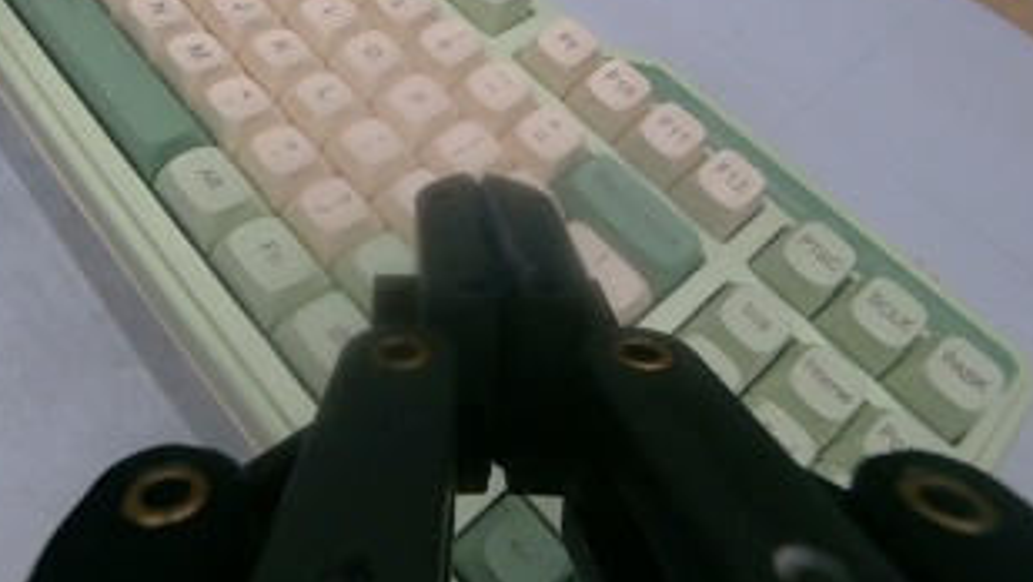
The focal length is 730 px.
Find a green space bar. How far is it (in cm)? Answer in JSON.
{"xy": [155, 128], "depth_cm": 16.8}
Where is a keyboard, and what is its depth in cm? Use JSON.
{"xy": [262, 41], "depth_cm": 18.9}
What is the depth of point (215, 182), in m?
0.16
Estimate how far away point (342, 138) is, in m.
0.17
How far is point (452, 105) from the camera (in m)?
0.19
